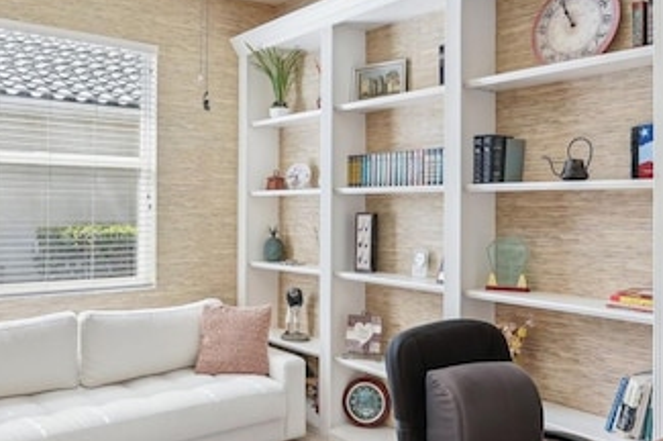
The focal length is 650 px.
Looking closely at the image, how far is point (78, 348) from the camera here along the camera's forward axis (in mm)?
3553

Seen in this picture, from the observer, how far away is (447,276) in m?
3.22

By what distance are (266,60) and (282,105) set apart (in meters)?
0.34

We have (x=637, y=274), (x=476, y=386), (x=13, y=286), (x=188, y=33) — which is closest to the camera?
(x=476, y=386)

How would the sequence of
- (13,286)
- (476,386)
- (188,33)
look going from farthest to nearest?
(188,33) → (13,286) → (476,386)

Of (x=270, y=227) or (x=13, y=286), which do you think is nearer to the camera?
(x=13, y=286)

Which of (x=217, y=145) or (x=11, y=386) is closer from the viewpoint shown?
(x=11, y=386)

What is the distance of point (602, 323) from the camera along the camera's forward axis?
2.96 m

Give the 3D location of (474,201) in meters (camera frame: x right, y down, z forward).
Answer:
(0.70, -0.10, 3.22)

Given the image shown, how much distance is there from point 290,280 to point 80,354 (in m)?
1.61

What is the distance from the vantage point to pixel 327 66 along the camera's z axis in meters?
3.94

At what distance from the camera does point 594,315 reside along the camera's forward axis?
274 centimetres

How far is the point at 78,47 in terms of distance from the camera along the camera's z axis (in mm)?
3982

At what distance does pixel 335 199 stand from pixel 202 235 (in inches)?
43.9

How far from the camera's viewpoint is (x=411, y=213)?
385 cm

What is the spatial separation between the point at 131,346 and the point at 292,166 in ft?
5.55

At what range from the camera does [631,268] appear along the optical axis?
2.85 metres

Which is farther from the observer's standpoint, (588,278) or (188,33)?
(188,33)

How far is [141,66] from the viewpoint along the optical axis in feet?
13.9

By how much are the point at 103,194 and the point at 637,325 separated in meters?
3.12

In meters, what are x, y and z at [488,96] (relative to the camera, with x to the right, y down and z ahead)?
(0.79, -0.63, 3.30)

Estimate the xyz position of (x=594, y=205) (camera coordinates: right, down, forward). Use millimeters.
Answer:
(1186, -73, 2983)

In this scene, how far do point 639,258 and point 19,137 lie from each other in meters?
3.38
